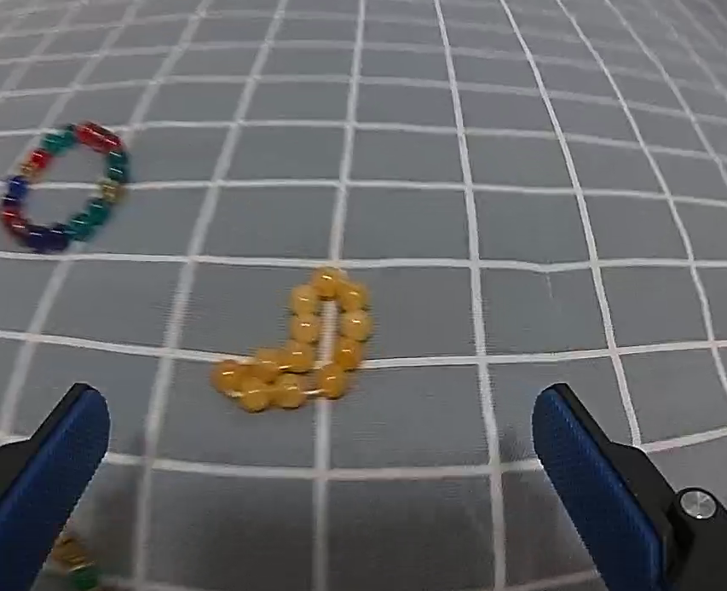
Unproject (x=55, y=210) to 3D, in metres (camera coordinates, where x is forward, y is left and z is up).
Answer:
(0.185, 0.125, 0.033)

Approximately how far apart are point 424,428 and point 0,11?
414 millimetres

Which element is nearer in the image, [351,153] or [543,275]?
[543,275]

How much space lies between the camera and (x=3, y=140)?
207mm

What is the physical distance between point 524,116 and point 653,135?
0.08 m

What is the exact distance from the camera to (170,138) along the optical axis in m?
0.21

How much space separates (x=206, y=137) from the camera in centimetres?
21.4

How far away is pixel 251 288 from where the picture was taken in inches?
6.83

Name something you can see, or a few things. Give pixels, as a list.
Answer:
- yellow bead bracelet (302, 347)
- multicolour bead bracelet (65, 190)

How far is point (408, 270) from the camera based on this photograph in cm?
18.2

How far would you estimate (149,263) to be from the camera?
176 mm

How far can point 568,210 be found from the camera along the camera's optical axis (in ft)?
0.67

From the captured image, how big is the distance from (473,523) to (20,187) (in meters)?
0.21

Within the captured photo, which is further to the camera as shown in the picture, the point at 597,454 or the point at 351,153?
the point at 351,153

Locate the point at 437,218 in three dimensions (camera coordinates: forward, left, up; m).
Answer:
(0.196, -0.028, 0.029)

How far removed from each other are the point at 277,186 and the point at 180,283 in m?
0.06

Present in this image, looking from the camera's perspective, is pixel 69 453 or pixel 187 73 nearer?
pixel 69 453

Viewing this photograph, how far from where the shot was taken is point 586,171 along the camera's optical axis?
0.22 m
